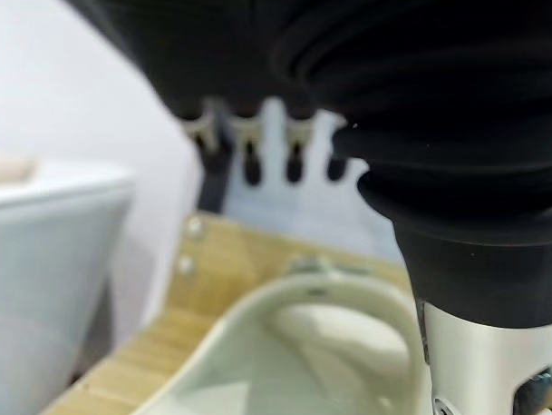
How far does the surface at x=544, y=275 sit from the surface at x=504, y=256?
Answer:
The surface at x=504, y=256 and the surface at x=544, y=275 are 0.4 inches apart.
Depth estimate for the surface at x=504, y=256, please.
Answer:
The depth of the surface at x=504, y=256 is 2.5 inches.
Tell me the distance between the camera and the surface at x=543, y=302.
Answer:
The surface at x=543, y=302 appears at a camera distance of 2.6 inches.
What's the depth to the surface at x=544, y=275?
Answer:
From where the picture was taken, the surface at x=544, y=275 is about 2.5 inches away.
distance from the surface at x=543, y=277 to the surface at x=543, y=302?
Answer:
distance from the surface at x=543, y=277 to the surface at x=543, y=302 is roughly 0.3 inches
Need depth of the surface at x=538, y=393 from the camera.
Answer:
Relative to the camera, the surface at x=538, y=393 sits at a depth of 3.0 inches.
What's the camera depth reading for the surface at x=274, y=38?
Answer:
Seen from the camera, the surface at x=274, y=38 lies at a depth of 2.6 inches.
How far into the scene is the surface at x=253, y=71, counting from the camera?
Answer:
The surface at x=253, y=71 sits 3.3 inches from the camera.
